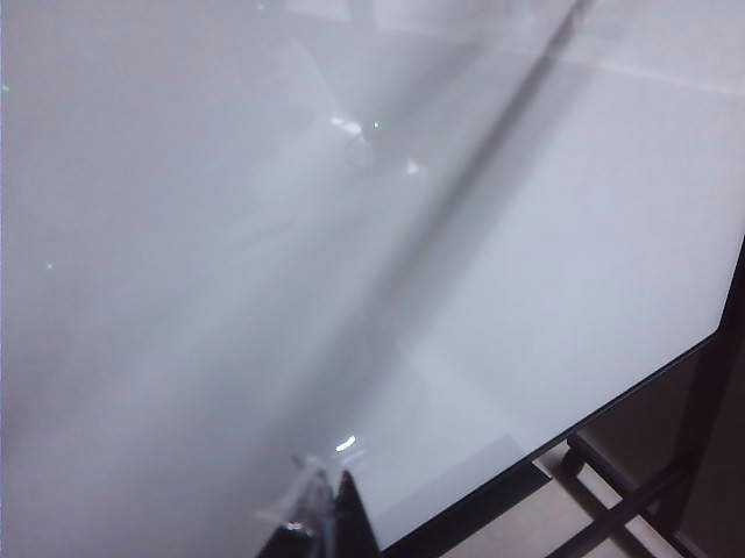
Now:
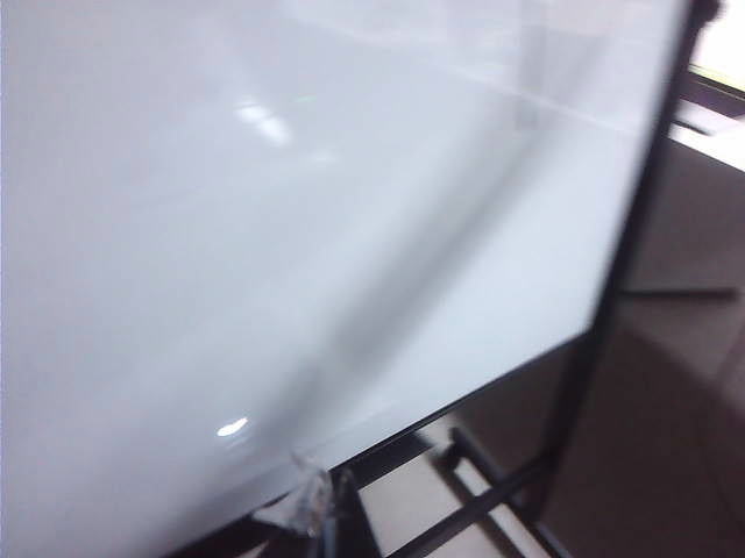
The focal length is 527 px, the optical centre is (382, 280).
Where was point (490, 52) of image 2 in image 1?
[583, 64]
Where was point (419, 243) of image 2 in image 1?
[522, 272]
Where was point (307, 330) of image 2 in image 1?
[413, 374]
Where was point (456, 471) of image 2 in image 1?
[580, 477]
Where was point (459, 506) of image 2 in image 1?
[589, 520]
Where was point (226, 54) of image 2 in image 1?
[308, 129]
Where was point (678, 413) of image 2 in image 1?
out of view
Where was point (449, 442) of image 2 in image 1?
[569, 447]
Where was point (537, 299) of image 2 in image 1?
[659, 307]
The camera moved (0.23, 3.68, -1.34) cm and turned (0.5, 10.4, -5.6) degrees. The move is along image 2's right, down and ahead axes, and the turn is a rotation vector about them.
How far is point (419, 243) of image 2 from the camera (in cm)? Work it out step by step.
In image 1: (522, 272)
Lens distortion: small
Corrected for the turn = (522, 272) rotated by (-0.5, -10.4, 5.6) degrees = (423, 285)
Disparity in y = 285 - 243 = 42 px
Pixels from centre = 285 - 280 = 5 px
Depth = (focal length * move down - pixels from centre * move ahead) / disparity = (527 * 3.68 - 5 * (-1.34)) / 42 = (1939.36 - (-6.7)) / 42 = 1946.06 / 42 = 46.3 cm
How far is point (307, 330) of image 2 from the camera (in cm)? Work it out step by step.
In image 1: (413, 374)
Lens distortion: small
Corrected for the turn = (413, 374) rotated by (-0.5, -10.4, 5.6) degrees = (307, 377)
Disparity in y = 377 - 330 = 47 px
Pixels from centre = 377 - 280 = 97 px
Depth = (focal length * move down - pixels from centre * move ahead) / disparity = (527 * 3.68 - 97 * (-1.34)) / 47 = (1939.36 - (-129.98)) / 47 = 2069.34 / 47 = 44.0 cm
